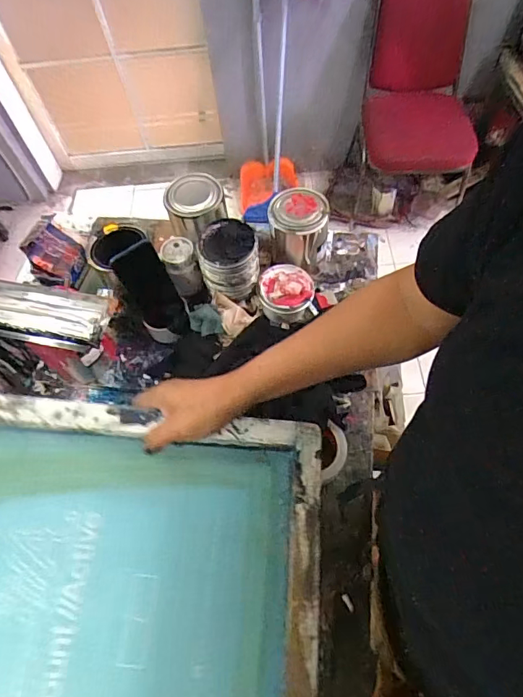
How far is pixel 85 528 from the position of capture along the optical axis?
1.568 ft

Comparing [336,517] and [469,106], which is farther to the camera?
[469,106]

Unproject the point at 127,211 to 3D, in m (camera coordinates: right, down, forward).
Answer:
(-0.768, -0.788, 2.537)

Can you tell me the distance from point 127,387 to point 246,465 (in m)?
0.37

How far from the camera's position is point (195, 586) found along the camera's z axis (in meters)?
0.46

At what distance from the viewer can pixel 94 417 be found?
50.1 cm

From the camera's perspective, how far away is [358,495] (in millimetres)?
697

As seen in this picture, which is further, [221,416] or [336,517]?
[336,517]

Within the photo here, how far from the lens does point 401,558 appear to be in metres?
0.66

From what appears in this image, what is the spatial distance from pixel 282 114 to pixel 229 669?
2.13m

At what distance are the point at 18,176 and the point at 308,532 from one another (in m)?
2.35

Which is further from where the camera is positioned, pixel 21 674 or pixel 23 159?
pixel 23 159

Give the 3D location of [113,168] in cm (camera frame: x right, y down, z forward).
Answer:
(-78.3, -95.2, 233.2)

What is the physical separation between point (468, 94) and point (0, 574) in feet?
7.25

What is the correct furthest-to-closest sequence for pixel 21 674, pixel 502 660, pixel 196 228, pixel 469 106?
1. pixel 469 106
2. pixel 196 228
3. pixel 502 660
4. pixel 21 674

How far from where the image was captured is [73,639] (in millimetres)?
435

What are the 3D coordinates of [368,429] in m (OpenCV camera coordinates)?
(0.178, 0.134, 0.739)

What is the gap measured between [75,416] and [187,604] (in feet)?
0.75

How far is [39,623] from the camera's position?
1.440ft

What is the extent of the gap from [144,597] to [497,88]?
82.70 inches

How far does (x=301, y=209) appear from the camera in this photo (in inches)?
30.66

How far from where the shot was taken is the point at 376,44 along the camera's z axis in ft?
6.26

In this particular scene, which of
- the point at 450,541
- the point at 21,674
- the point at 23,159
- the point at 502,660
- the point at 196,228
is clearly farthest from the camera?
the point at 23,159
